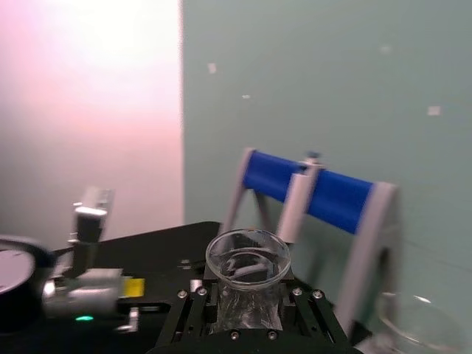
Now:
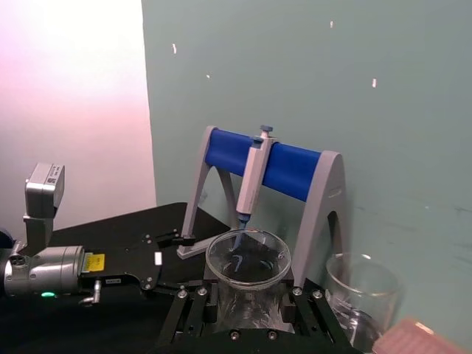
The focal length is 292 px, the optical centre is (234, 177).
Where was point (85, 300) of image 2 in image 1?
[121, 328]
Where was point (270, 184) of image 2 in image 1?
[316, 212]
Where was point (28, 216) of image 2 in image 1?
[76, 240]
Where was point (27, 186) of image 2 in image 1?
[77, 210]
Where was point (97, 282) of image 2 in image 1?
[135, 309]
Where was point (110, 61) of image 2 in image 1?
[149, 80]
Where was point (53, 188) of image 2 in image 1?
[102, 213]
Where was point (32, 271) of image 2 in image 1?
[72, 294]
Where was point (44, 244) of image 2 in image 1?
[86, 267]
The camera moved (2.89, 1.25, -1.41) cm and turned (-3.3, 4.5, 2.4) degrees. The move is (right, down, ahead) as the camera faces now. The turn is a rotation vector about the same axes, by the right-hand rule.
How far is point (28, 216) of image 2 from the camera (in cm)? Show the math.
Same point in image 1: (76, 240)
Lens distortion: small
With the camera's turn undone = (76, 240) rotated by (3.3, -4.5, -2.4) degrees = (50, 232)
Parallax in x = 50 − 28 = 22 px
Pixels from centre = 50 − 234 = -184 px
Depth = (focal length × move right − pixels from centre × move ahead) ÷ parallax = (292 × 2.89 − (-184) × (-1.41)) ÷ 22 = (843.88 − 259.44) ÷ 22 = 584.44 ÷ 22 = 26.6 cm
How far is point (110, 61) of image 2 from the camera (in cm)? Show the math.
Same point in image 1: (149, 80)
Lens distortion: small
With the camera's turn undone = (149, 80) rotated by (3.3, -4.5, -2.4) degrees = (117, 62)
Parallax in x = 117 − 110 = 7 px, too small to triangulate
Depth ≈ 92.9 cm
